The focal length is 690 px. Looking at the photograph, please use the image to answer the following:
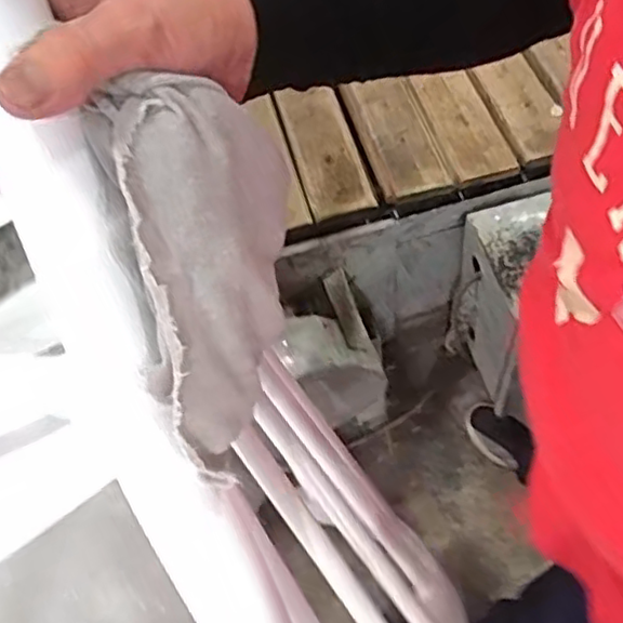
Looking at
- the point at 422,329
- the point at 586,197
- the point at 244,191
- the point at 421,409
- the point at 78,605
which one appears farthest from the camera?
the point at 421,409

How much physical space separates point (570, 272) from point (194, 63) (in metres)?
0.172

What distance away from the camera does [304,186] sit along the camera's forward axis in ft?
3.176

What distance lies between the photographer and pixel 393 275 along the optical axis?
104.9cm

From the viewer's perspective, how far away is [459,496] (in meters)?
1.308

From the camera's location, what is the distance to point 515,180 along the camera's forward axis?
38.34 inches

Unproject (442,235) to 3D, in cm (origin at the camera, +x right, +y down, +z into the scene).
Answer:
(19.6, -11.4, 101.2)

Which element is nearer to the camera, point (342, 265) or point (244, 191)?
point (244, 191)

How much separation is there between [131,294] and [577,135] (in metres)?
0.187

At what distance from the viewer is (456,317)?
1.124 meters

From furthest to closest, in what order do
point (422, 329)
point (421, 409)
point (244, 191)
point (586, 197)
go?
point (421, 409) > point (422, 329) > point (244, 191) > point (586, 197)

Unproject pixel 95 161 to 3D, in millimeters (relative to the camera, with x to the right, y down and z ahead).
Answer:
(-82, -57, 263)

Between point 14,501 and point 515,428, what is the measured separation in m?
1.054

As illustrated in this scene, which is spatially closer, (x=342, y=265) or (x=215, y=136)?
(x=215, y=136)

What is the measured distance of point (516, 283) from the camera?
2.984 feet

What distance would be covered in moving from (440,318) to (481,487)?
343 millimetres

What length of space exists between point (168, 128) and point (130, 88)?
2.2 cm

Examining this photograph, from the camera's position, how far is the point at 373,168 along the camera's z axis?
0.956 metres

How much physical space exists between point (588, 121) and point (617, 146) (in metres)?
0.020

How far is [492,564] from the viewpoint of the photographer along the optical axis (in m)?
1.240

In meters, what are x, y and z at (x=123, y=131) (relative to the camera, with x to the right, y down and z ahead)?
(-0.069, -0.066, 0.255)

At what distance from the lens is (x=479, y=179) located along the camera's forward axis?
96.1 cm

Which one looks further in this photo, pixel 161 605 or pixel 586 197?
pixel 161 605
